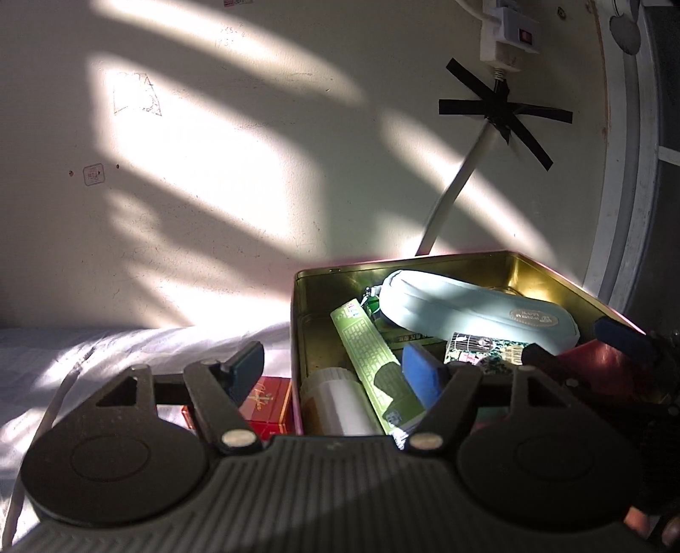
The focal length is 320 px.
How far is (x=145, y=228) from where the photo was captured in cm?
33.8

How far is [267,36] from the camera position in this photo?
266 mm

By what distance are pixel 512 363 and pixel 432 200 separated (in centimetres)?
22.1

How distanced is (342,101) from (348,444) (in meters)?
0.333

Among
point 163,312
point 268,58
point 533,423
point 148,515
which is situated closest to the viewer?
point 148,515

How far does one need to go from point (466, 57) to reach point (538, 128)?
144 mm

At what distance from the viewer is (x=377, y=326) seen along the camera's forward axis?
0.327 m

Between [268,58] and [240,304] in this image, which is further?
[240,304]

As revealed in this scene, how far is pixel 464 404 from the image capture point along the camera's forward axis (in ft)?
0.247

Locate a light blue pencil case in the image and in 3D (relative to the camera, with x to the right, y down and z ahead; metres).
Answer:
(464, 307), at (0.132, 0.033, 0.297)

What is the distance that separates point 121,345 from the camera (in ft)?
1.131

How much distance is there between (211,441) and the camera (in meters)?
0.062

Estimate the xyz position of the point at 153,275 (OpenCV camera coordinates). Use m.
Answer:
(-0.230, 0.002, 0.365)

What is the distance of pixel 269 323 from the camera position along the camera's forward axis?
397mm

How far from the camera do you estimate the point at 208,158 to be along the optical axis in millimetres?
316

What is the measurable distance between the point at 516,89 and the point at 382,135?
205mm

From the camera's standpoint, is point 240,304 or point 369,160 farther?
point 240,304

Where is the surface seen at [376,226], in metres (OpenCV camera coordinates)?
(0.054, -0.057, 0.374)
